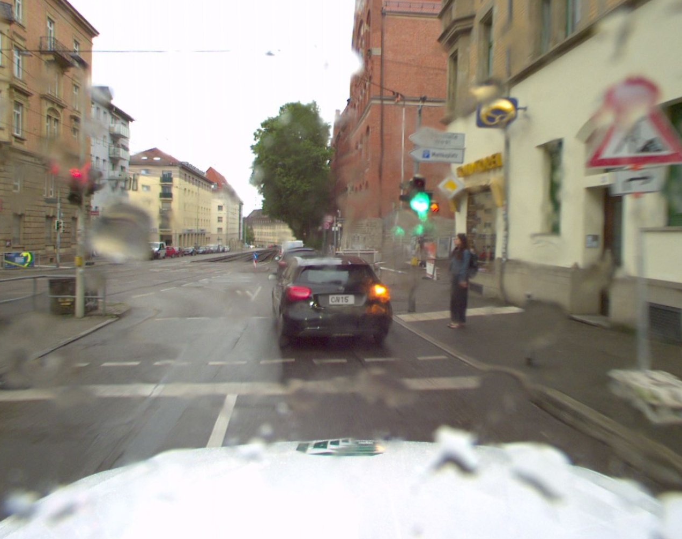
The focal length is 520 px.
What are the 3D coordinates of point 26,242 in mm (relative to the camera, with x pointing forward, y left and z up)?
(34337, 21112, 1789)

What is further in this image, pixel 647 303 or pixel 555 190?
pixel 555 190

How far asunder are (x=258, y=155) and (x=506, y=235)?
191 feet

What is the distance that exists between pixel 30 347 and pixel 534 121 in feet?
33.9

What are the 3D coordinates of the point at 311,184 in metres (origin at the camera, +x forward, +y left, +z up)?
(60.11, 3.48, 9.88)

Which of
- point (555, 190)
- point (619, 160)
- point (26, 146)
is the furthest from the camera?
point (26, 146)

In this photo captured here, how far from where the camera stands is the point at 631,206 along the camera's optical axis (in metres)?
8.00

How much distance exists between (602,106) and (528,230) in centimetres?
333

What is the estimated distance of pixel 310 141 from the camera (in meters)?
62.9

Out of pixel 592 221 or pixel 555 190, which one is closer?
pixel 592 221

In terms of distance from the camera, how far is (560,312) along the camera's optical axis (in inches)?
389

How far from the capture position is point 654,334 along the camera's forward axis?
737 centimetres

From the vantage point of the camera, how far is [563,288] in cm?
980

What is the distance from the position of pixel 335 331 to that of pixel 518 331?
3.27 metres

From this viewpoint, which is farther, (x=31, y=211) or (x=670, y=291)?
(x=31, y=211)

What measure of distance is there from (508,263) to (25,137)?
3399 cm

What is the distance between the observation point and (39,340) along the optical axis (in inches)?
336

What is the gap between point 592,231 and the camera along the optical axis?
31.3 feet

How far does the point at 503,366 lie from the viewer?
6.48 m

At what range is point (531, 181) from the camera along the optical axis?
1122cm

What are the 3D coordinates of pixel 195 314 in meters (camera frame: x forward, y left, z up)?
(11.92, 3.34, -1.00)

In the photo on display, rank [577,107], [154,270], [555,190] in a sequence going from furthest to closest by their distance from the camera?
1. [154,270]
2. [555,190]
3. [577,107]

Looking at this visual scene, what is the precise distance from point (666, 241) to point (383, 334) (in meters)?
4.14
